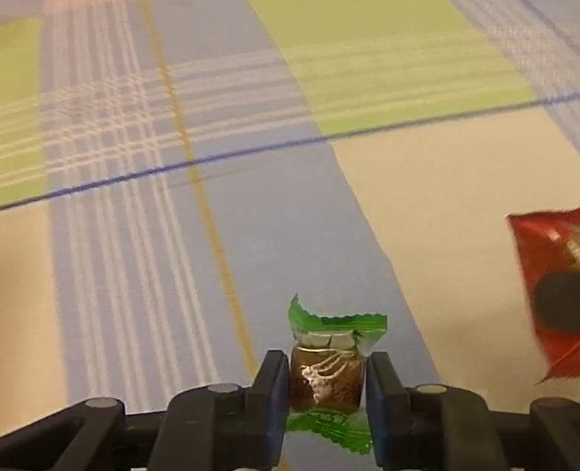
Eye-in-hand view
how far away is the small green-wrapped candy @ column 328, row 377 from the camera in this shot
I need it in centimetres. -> Approximately 14.4 centimetres.
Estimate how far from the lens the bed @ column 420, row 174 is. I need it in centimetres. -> Approximately 28.1 centimetres.
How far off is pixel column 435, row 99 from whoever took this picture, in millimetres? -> Approximately 317 millimetres.
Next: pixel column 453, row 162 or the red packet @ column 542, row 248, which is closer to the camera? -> The red packet @ column 542, row 248.
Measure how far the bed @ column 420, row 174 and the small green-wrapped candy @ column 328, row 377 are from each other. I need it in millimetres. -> Approximately 163 millimetres.
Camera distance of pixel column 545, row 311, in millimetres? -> Approximately 164 millimetres.
